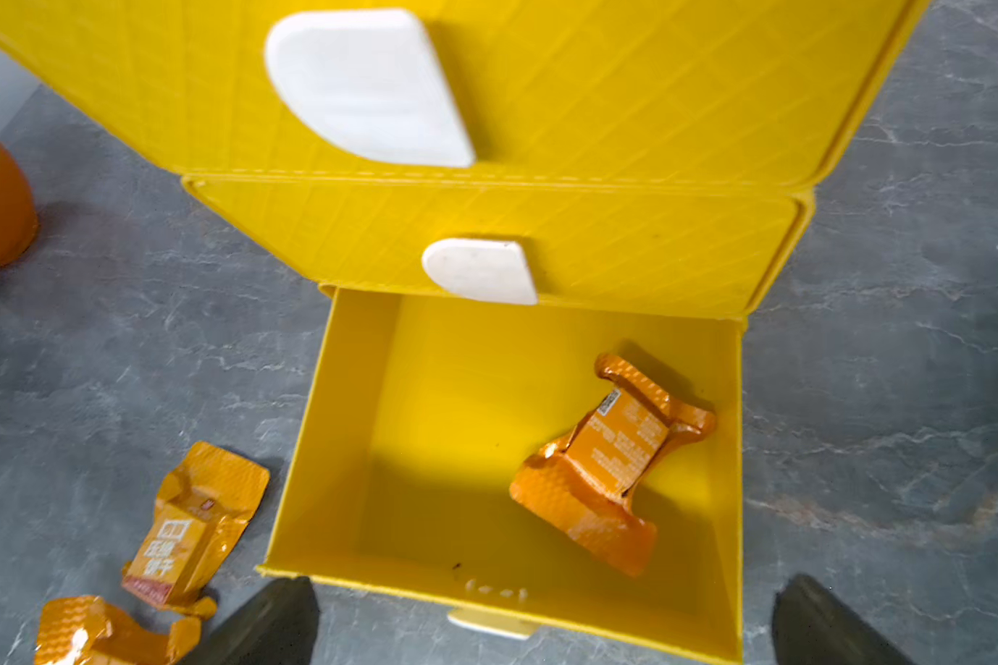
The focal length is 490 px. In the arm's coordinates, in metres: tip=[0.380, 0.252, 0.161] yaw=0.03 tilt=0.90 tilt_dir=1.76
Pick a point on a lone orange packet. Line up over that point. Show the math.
Lone orange packet: at (605, 464)
Spot straight below the gripper: (607, 575)
Error right in the image ≈ 0.003 m
Error up in the image ≈ 0.044 m
Image right, in the arm's axes = (cos(yaw), sin(yaw)) = (cos(0.03), sin(0.03)) = (1.000, 0.030)
Image up, in the arm's axes = (-sin(yaw), cos(yaw)) = (-0.030, 1.000)
Move = error right × image right + error up × image up = 0.003 × (1.000, 0.030) + 0.044 × (-0.030, 1.000) = (0.002, 0.044) m
Target = tip + move = (0.380, 0.252) + (0.002, 0.044) = (0.382, 0.296) m
Length of the move = √(0.002² + 0.044²) = 0.044 m
Already lined up (within 0.02 m)? 0.044 ≥ 0.02, so no
